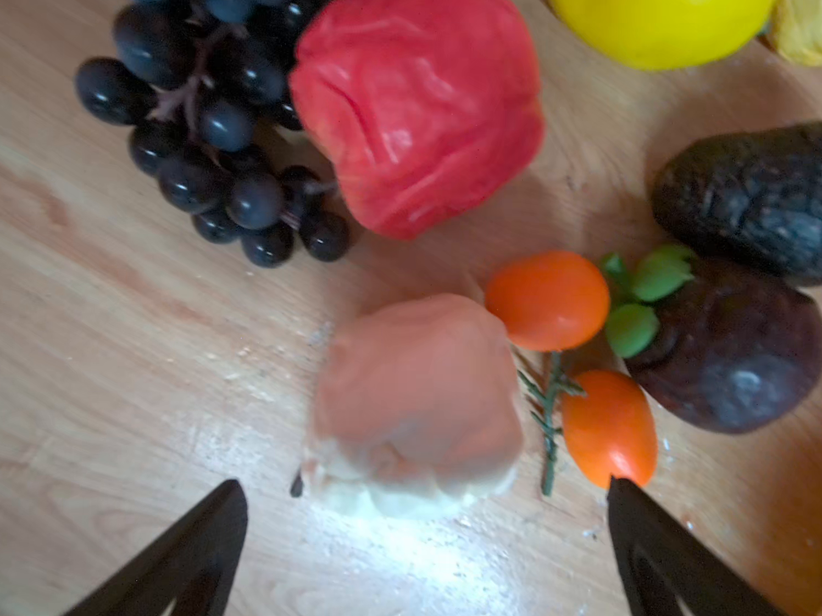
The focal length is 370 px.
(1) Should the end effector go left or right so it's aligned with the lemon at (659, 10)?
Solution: Right, no doubt.
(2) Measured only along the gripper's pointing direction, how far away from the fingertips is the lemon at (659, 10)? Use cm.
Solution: About 8.2 centimeters, forward only.
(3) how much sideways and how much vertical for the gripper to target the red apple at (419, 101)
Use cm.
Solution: Correction is 0.0 centimeters to the left and 8.5 centimeters up.
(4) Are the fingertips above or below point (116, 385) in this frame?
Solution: In the frame, the fingertips are below point (116, 385).
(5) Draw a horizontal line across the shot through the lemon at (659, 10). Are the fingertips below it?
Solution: Yes.
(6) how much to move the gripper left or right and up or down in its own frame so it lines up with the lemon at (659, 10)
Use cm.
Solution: To center the lemon at (659, 10) on the tool axis, the gripper moves 7.7 centimeters to the right and 10.9 centimeters up.
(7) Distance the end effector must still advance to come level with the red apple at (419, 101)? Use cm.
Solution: Something like 3.9 centimeters.
